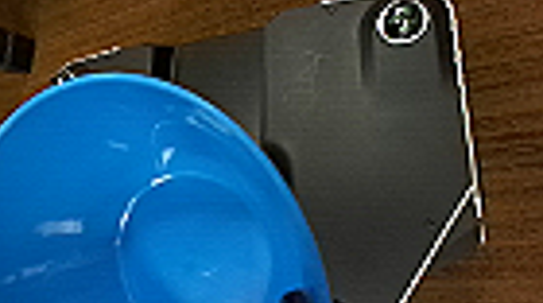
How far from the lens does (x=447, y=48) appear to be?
0.40 m

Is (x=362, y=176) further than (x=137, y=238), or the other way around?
(x=362, y=176)

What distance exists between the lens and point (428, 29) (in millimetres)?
409

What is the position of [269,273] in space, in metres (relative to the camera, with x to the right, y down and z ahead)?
(-0.001, 0.054, 0.154)

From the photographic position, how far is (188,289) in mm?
165

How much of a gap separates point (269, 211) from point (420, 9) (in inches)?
14.81

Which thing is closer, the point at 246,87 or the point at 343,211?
the point at 343,211

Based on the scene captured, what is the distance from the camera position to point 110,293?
172 millimetres

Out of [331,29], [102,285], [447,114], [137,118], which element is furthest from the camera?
[331,29]

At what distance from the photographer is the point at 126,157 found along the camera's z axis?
0.17 m

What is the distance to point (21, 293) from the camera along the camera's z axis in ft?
0.51

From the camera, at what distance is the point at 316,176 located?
427 millimetres

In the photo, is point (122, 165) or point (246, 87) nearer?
point (122, 165)

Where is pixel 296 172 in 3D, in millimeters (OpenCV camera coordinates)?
(31, 26, 435)

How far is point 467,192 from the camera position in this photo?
36.6 centimetres

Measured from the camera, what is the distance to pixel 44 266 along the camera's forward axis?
0.16 metres

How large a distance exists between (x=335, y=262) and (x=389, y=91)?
20.6 centimetres

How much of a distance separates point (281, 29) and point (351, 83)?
128 mm

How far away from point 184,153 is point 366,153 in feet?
0.96

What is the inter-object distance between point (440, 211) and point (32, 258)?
0.35 meters

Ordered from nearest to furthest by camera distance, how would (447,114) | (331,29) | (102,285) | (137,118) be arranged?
1. (137,118)
2. (102,285)
3. (447,114)
4. (331,29)

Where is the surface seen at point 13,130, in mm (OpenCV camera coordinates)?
(-103, -9, 135)
